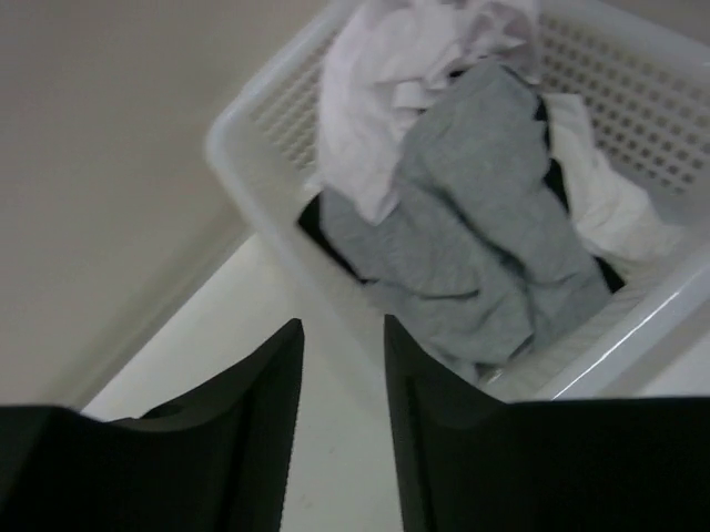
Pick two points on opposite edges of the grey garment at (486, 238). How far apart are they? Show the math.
True size: about 17.0 cm
Edges: (407, 134), (560, 335)
Apparent size = sqrt((560 - 407)^2 + (335 - 134)^2) = 253 px
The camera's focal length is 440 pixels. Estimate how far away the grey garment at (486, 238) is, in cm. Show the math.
Distance = focal length * true size / apparent size = 440 * 17.0 / 253 = 29.6 cm
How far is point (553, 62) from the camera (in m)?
0.319
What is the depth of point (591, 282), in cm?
28.3
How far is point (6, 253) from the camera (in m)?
0.350
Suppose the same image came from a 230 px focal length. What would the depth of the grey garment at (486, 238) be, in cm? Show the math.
Distance = focal length * true size / apparent size = 230 * 17.0 / 253 = 15.5 cm
